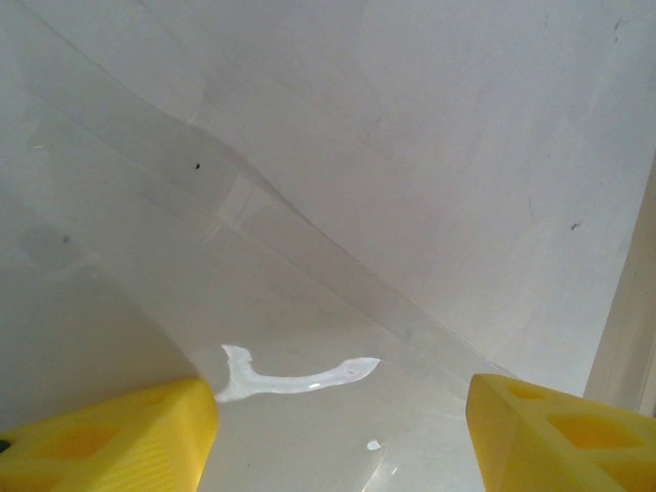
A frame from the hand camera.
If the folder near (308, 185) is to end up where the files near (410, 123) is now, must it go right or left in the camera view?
right

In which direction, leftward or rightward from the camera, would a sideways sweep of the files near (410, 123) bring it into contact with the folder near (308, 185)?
leftward

